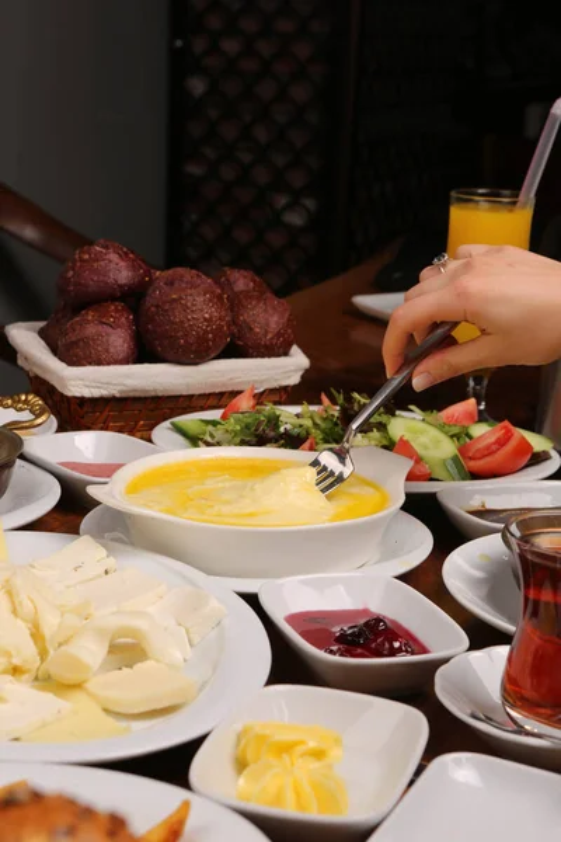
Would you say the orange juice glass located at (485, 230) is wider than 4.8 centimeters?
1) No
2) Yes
2) Yes
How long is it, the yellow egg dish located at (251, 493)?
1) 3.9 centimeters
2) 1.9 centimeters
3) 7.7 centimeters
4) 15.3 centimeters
4) 15.3 centimeters
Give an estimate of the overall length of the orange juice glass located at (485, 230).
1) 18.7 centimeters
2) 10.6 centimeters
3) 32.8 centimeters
1) 18.7 centimeters
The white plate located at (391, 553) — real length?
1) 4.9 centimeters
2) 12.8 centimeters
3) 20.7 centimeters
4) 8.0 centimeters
3) 20.7 centimeters
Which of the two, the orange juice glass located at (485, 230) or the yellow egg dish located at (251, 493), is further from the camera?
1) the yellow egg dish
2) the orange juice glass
2) the orange juice glass
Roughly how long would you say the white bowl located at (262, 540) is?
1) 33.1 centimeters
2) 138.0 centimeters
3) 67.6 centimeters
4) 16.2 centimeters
4) 16.2 centimeters
